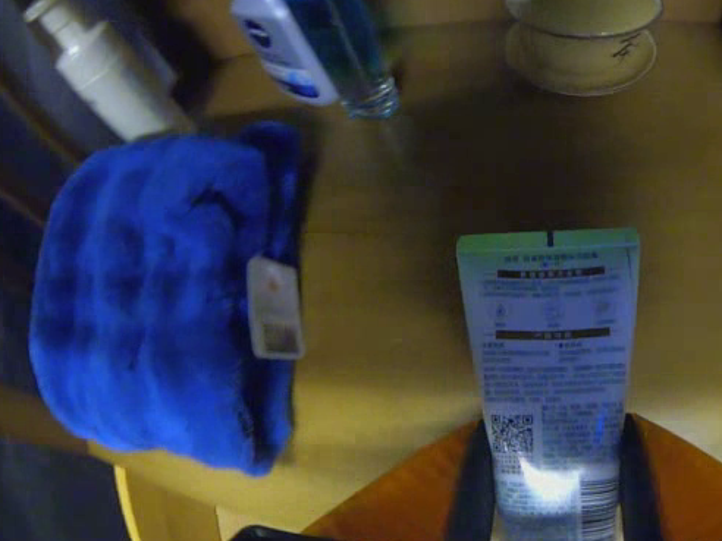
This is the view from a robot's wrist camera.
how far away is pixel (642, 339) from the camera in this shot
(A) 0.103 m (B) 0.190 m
(B) 0.190 m
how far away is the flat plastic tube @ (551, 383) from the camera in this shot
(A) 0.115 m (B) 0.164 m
(A) 0.115 m
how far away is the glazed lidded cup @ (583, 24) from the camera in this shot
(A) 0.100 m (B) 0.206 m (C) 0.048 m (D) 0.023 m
(B) 0.206 m
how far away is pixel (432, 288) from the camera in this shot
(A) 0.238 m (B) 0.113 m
(A) 0.238 m
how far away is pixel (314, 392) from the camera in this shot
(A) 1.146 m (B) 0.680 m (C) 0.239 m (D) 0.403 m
(C) 0.239 m
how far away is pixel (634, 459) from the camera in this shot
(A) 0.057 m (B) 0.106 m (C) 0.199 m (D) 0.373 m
(B) 0.106 m
